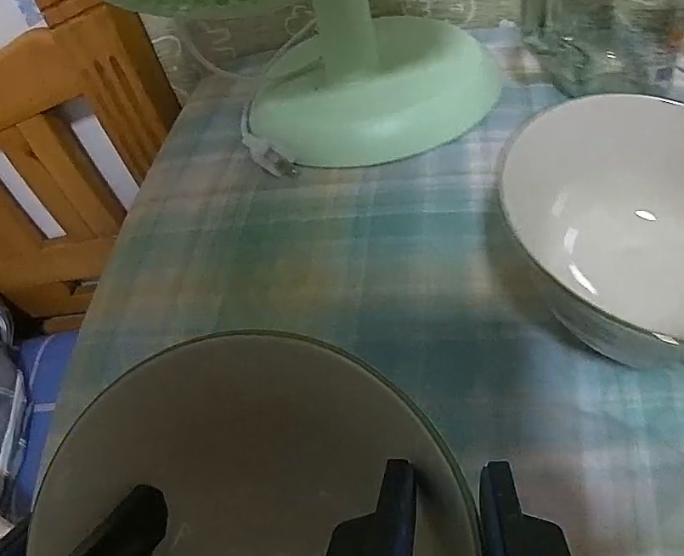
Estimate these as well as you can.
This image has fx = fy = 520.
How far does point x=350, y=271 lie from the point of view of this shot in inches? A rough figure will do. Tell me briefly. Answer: 10 inches.
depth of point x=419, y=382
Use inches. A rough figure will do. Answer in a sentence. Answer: It's 8 inches away.
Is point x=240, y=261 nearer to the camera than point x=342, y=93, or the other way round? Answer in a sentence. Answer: Point x=240, y=261 sits closer.
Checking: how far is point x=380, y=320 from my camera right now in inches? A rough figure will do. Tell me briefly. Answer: Somewhere near 9 inches.
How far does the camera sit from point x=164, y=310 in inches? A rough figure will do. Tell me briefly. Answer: About 10 inches from the camera.
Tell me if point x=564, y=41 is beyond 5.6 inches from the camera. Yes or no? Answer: yes
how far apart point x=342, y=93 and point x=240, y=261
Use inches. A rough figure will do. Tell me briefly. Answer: roughly 5 inches
